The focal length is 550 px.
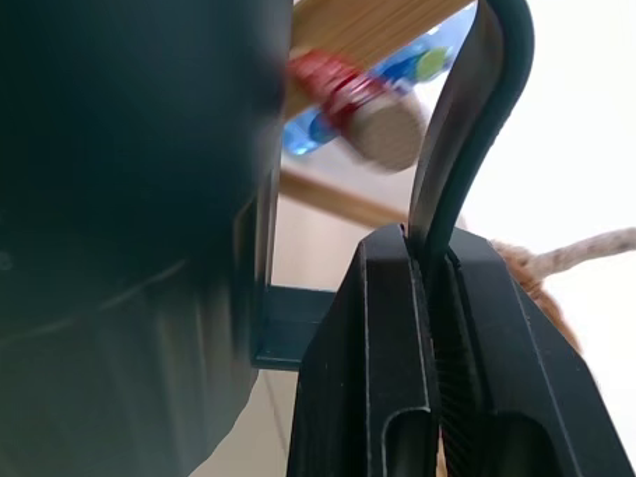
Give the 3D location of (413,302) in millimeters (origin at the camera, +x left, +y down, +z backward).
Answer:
(-12, 8, -70)

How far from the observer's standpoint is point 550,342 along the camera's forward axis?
6.5 cm

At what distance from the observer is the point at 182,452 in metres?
0.12

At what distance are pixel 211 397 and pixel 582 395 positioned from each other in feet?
0.22

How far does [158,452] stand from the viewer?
107 mm

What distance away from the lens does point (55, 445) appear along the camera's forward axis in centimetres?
8.8

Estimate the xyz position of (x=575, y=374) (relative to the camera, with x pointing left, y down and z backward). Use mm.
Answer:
(-29, 16, -63)

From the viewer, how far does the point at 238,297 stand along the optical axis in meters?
0.09

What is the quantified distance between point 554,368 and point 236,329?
0.05m

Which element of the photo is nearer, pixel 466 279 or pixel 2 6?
pixel 2 6

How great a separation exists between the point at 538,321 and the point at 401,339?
1.7cm

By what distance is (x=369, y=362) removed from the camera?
0.207ft

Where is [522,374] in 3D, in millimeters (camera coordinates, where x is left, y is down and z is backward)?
(-23, 15, -62)

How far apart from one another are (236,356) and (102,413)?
0.082 ft

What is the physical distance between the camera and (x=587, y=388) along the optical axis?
6.2 centimetres

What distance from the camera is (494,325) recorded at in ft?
0.22

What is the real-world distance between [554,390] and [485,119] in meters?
0.03

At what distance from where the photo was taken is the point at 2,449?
0.276 ft
